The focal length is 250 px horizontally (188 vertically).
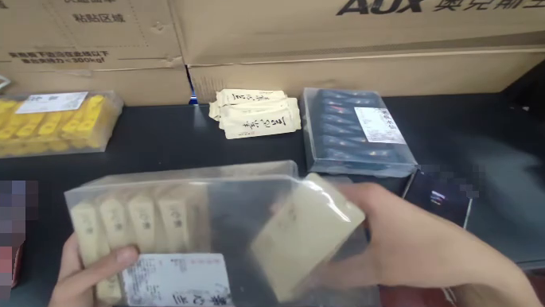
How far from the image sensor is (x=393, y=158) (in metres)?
0.395

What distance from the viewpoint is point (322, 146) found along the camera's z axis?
393mm

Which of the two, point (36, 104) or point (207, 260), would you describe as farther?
point (36, 104)

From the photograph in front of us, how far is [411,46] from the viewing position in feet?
1.364

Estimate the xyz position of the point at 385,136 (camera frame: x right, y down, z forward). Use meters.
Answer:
(0.177, -0.039, 0.415)

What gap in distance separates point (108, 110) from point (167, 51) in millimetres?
182

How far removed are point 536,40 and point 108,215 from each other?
2.501ft

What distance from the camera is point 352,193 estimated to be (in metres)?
0.214

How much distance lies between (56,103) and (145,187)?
35.2cm

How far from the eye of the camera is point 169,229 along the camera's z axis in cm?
24.2

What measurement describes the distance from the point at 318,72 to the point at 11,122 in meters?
0.545

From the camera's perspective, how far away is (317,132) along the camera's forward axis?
408 mm

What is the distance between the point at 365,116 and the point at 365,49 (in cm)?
15.4

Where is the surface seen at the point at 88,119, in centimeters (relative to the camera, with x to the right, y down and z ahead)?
(-30.5, -7.2, 38.8)

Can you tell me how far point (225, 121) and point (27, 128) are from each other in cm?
31.8

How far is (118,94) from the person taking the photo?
0.447 m

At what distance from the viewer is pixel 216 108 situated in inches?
17.91

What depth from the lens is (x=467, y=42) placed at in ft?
1.403

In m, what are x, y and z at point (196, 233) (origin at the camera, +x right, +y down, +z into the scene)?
(-0.075, 0.099, 0.268)

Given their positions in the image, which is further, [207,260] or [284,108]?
[284,108]
